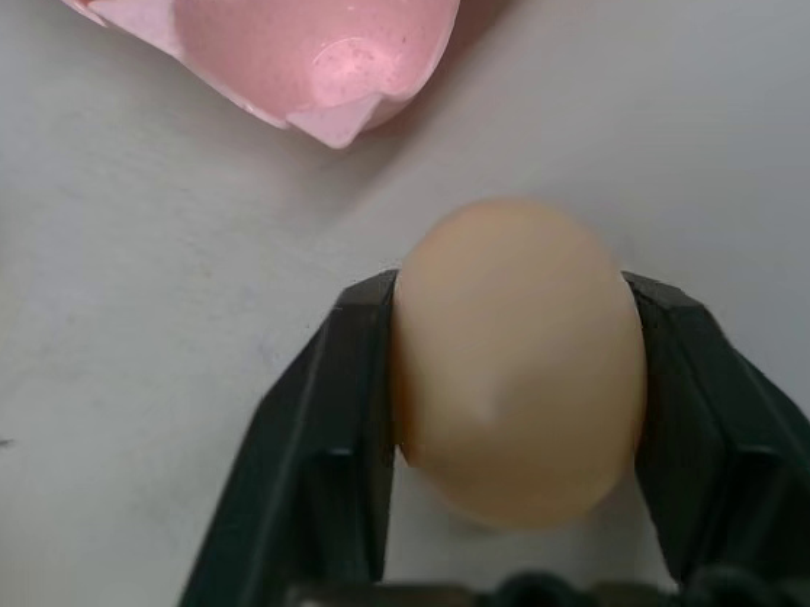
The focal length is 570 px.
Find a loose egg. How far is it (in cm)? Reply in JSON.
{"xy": [513, 362], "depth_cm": 7.2}
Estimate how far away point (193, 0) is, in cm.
10.2
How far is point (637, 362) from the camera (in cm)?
7.8
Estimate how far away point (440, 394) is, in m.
0.075
